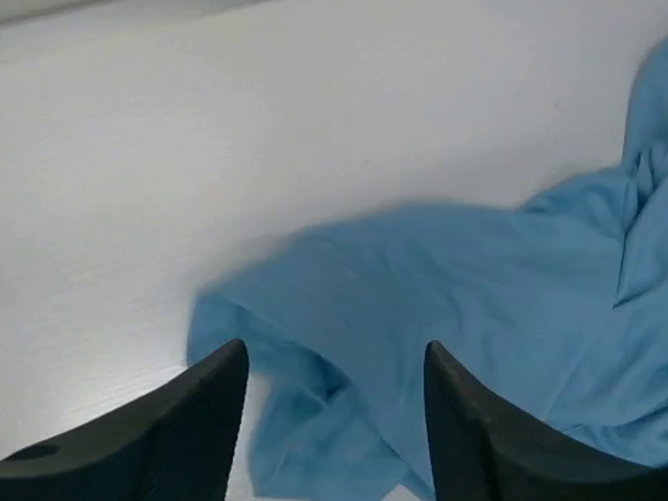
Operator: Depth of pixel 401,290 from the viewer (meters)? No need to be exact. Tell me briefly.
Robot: In this image, the depth of pixel 401,290 is roughly 0.30 meters.
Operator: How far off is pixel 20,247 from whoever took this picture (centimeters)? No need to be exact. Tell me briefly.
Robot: Pixel 20,247 sits 30 centimeters from the camera.
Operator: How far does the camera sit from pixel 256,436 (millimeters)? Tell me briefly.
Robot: The depth of pixel 256,436 is 294 millimeters.
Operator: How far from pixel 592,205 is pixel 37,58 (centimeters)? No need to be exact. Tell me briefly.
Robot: As the crow flies, pixel 37,58 to pixel 592,205 is 32 centimeters.
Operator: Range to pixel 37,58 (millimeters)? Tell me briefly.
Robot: Measured from the camera, pixel 37,58 is 316 millimeters away.
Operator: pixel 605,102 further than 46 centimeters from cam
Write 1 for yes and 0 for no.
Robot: 0
